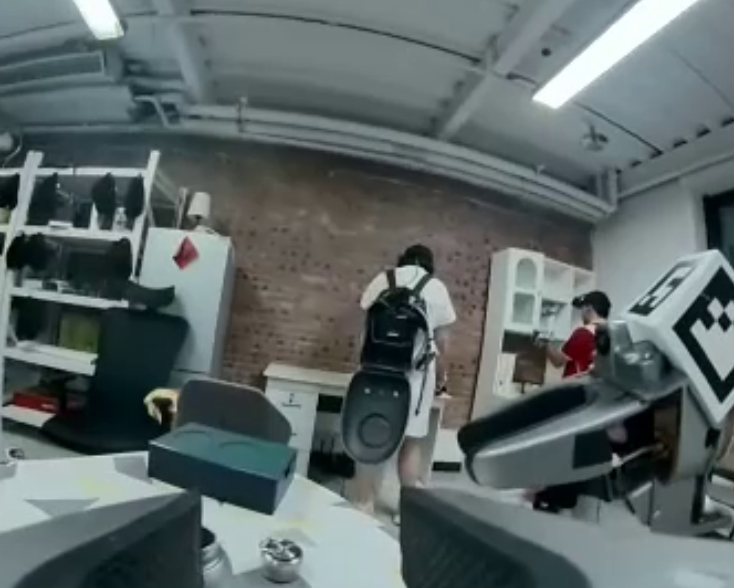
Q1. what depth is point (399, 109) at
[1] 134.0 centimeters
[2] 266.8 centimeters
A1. 2

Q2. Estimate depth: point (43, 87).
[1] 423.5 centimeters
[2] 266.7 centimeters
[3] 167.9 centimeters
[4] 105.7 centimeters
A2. 3

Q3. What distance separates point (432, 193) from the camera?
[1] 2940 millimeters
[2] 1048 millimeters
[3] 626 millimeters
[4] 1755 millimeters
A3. 1

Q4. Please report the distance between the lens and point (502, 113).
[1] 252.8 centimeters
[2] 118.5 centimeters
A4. 1

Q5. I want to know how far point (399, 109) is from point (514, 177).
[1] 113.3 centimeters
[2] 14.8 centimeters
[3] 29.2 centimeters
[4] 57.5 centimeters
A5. 1

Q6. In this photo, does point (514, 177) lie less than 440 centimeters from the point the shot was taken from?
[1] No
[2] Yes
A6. 2

